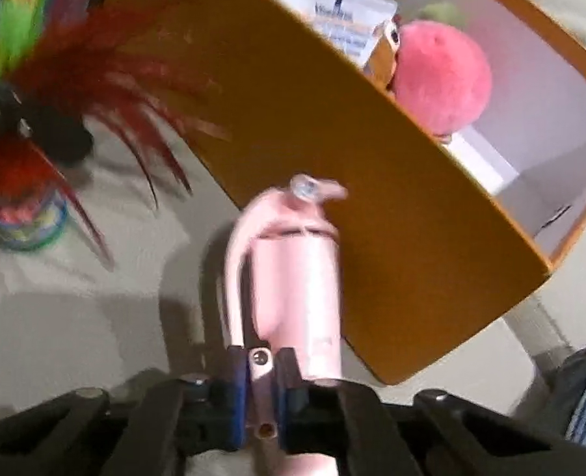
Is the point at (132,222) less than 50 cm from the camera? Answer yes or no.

Yes.

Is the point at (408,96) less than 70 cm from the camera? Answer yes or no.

Yes.

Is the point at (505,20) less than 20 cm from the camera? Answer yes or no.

No.

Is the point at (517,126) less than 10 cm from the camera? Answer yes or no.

No.

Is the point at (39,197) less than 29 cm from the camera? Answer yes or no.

Yes.

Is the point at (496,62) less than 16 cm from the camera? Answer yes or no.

No.

